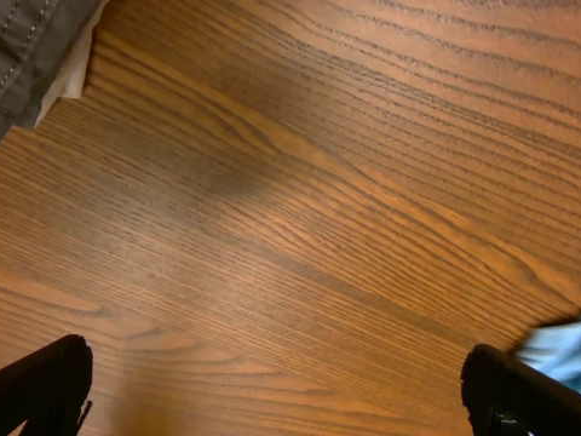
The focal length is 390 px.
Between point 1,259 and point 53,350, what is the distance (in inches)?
7.91

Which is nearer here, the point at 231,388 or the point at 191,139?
the point at 191,139

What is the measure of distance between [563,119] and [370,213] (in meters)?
0.116

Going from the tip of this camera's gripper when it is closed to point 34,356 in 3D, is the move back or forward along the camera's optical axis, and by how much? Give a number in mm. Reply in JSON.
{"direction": "back", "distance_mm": 18}

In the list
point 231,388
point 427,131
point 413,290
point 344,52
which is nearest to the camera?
point 344,52

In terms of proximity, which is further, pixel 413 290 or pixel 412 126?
pixel 413 290

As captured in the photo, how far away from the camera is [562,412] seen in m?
0.065

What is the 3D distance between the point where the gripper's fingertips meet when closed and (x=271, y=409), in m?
0.244

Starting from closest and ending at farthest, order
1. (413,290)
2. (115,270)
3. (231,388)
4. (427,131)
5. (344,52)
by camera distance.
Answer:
(344,52) < (427,131) < (115,270) < (413,290) < (231,388)

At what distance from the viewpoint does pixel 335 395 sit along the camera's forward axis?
0.304 m

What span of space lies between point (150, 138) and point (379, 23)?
13.0 cm

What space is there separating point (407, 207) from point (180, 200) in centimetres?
13.3

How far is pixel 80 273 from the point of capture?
24.3cm

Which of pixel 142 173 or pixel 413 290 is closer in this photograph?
pixel 142 173

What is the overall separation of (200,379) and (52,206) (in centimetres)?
16.0

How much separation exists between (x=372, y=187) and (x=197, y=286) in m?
0.126

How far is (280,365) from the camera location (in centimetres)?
28.7

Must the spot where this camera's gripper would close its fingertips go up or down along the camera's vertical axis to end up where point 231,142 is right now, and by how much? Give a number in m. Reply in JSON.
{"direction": "up", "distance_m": 0.075}

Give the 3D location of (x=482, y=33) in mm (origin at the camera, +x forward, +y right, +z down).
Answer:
(196, 95, -92)

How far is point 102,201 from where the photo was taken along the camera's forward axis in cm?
22.3

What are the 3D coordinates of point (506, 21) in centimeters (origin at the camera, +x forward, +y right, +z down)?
(19.4, 10.6, -9.7)

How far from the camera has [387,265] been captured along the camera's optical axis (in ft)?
0.834

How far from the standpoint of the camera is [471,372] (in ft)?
0.307

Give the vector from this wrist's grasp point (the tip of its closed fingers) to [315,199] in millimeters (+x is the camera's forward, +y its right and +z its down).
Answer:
(135, 18, -45)

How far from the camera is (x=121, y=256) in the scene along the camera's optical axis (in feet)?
0.785

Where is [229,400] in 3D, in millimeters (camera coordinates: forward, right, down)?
(301, -47, 141)

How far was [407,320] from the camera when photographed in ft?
0.903
